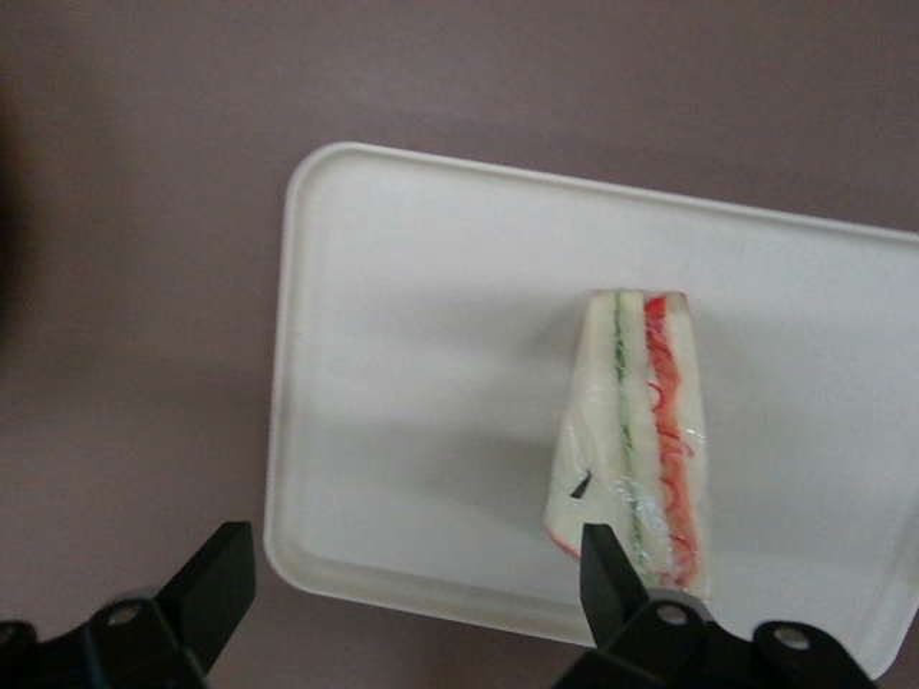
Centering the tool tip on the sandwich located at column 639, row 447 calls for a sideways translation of nine centimetres to the right.
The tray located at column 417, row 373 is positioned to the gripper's left.
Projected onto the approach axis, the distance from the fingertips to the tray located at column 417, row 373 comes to fifteen centimetres.
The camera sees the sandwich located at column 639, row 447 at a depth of twenty-four centimetres.
